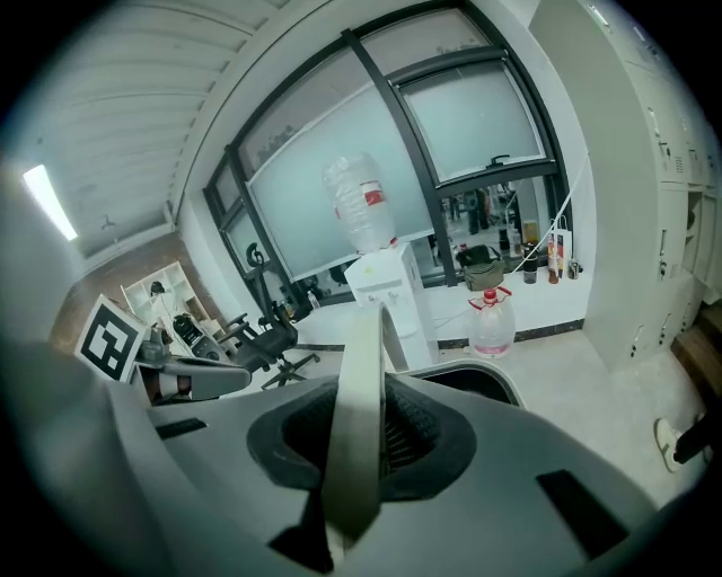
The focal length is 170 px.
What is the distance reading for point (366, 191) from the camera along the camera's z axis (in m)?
0.665

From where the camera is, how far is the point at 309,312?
1880mm

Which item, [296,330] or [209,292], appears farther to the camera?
[209,292]

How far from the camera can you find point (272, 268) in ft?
6.434

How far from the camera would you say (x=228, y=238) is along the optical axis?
2065mm

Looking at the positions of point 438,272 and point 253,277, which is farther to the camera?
point 253,277

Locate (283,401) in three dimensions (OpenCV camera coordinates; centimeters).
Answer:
(-3.6, 5.0, 6.4)

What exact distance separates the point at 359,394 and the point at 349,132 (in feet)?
5.049

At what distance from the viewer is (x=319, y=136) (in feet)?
3.532

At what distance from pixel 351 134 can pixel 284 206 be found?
36.07 inches

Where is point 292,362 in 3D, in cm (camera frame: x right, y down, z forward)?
(-81.8, 83.3, 178.6)

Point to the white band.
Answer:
(359, 394)

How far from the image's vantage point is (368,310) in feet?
0.401

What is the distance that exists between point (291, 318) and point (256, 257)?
2.846 feet

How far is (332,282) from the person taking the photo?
5.838ft

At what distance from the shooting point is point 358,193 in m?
0.664

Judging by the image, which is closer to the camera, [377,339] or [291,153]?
[377,339]

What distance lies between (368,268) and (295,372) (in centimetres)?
145.3
